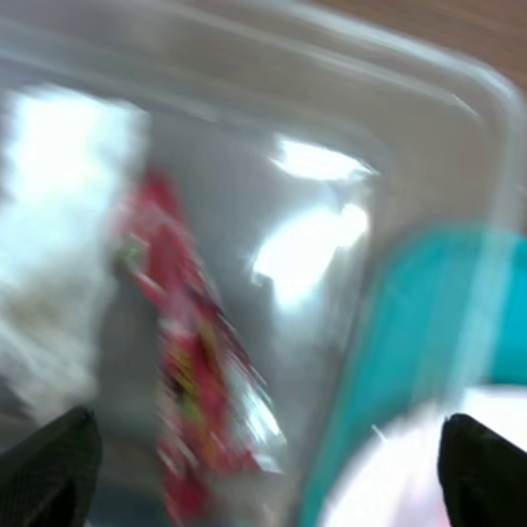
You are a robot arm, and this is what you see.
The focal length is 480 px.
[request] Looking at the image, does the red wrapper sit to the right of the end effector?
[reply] No.
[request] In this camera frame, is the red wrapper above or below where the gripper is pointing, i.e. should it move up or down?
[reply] down
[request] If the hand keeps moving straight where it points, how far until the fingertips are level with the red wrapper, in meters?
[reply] 0.077
